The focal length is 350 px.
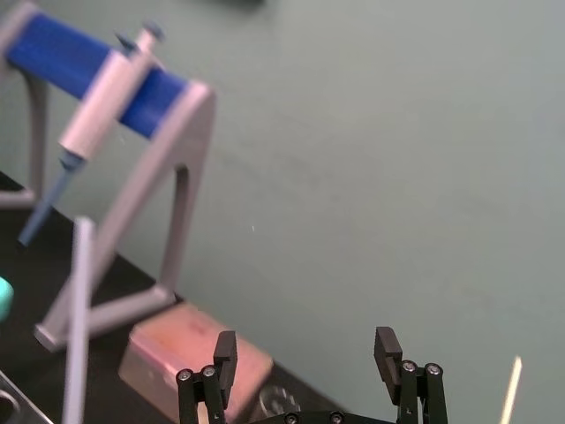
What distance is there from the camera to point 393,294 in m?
0.661

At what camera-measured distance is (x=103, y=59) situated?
0.371 m

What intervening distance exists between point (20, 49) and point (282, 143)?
434 millimetres

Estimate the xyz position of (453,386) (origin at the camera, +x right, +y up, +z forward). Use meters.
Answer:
(0.309, -0.312, 0.637)

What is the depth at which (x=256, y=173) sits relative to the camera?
0.735m

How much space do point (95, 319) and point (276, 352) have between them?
1.548 feet

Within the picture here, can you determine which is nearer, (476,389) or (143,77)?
(143,77)

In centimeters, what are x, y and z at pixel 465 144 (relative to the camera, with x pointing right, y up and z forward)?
(31.5, 12.9, 60.7)

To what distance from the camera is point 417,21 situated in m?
0.619

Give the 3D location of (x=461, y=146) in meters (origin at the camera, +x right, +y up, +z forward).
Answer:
(0.309, 0.126, 0.609)

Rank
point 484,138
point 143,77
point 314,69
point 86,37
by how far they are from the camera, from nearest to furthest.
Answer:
point 143,77 → point 86,37 → point 484,138 → point 314,69

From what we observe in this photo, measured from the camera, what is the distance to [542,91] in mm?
567

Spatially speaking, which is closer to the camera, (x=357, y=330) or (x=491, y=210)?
(x=491, y=210)

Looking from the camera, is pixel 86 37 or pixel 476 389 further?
pixel 476 389

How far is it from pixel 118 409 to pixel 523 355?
0.640m

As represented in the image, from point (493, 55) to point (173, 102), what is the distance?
0.550 metres

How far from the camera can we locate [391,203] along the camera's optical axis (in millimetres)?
651

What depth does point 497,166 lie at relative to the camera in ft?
1.946

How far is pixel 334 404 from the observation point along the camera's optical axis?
1.361 ft

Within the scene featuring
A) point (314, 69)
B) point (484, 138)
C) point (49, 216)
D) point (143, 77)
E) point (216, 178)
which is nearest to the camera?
point (143, 77)

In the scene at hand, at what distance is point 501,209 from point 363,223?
0.778 ft

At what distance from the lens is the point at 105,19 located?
841mm

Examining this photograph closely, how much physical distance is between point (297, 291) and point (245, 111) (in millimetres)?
393
